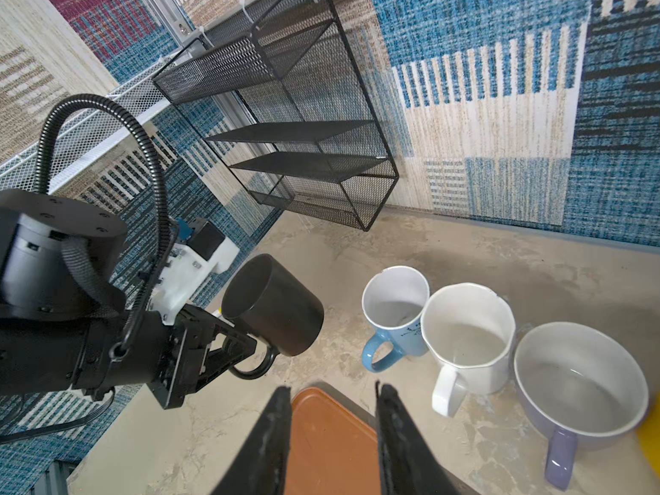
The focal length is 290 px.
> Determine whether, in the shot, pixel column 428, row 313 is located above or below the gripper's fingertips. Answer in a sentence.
Pixel column 428, row 313 appears above the gripper's fingertips in the shot.
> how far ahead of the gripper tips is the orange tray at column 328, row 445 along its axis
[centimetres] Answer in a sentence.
Measured along the approach axis, the fingertips are short of the orange tray at column 328, row 445 by 15.6 centimetres.
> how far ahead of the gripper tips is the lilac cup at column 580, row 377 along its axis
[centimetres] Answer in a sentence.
Measured along the approach axis, the fingertips are short of the lilac cup at column 580, row 377 by 14.5 centimetres.
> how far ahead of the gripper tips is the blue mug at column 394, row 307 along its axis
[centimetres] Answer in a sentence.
Measured along the approach axis, the fingertips are short of the blue mug at column 394, row 307 by 25.3 centimetres.
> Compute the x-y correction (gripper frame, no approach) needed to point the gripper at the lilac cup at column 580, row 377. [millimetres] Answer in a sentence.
To center the lilac cup at column 580, row 377 on the tool axis, the gripper moves 262 millimetres right and 168 millimetres down.
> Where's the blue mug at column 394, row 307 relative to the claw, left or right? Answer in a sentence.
In this image, the blue mug at column 394, row 307 sits on the gripper's right.
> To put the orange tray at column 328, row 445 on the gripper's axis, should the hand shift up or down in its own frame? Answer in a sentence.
For pointing at the orange tray at column 328, row 445, the required vertical shift in gripper coordinates is down.
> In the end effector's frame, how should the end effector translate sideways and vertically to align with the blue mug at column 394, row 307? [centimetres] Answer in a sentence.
The alignment correction needed for the blue mug at column 394, row 307 in the gripper frame is 8.8 centimetres right and 16.7 centimetres down.
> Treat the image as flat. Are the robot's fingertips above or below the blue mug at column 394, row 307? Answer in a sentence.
The robot's fingertips appear below the blue mug at column 394, row 307 in the image.
